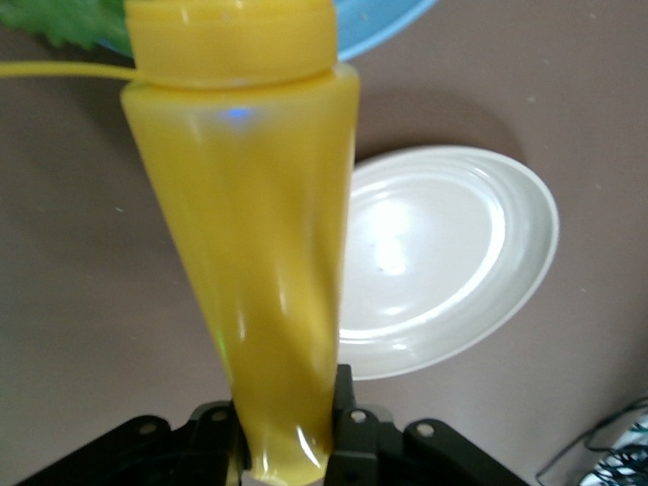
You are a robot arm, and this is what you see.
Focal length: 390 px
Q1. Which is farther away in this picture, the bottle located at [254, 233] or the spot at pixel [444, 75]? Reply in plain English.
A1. The farther one is the spot at pixel [444, 75].

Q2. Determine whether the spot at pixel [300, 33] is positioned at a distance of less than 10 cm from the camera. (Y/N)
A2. Y.

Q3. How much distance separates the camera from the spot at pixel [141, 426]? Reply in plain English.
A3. About 10.9 cm.

